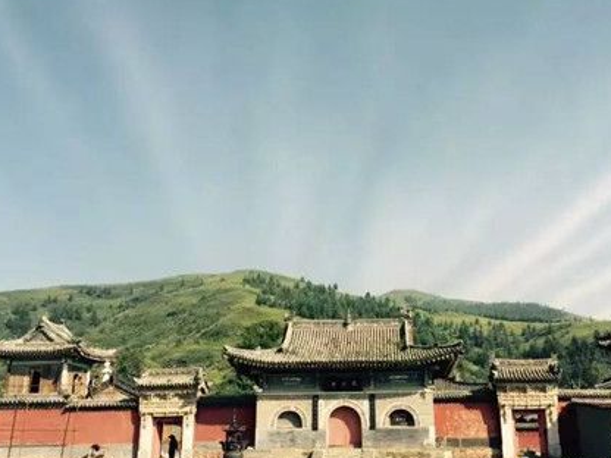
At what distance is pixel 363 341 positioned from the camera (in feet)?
113

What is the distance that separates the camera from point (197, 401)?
3341 centimetres

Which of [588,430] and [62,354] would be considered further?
[62,354]

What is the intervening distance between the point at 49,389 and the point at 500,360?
82.1ft

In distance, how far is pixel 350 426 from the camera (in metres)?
32.1

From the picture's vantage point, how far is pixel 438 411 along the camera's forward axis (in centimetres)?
3170

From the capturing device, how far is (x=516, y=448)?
30002 millimetres

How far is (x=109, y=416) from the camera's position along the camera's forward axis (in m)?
34.2

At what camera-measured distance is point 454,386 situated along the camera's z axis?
32.7 meters

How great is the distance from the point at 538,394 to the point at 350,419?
9663 mm

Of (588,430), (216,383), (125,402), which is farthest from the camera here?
(216,383)

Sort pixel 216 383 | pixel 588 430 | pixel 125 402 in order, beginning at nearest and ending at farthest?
pixel 588 430 → pixel 125 402 → pixel 216 383

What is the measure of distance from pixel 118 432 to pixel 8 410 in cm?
649

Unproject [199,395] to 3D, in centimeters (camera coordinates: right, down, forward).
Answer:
(-561, 893, 3372)

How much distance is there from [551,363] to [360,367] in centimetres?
983

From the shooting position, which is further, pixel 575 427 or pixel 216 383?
pixel 216 383

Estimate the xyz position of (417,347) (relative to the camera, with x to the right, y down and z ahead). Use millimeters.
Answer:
(6036, 6359, 32796)

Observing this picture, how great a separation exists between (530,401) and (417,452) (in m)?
6.25

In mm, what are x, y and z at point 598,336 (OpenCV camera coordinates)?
(17674, 6561, 36109)

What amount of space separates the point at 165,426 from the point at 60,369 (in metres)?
7.30

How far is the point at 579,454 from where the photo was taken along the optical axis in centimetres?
2969

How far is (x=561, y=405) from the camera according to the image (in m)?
30.6
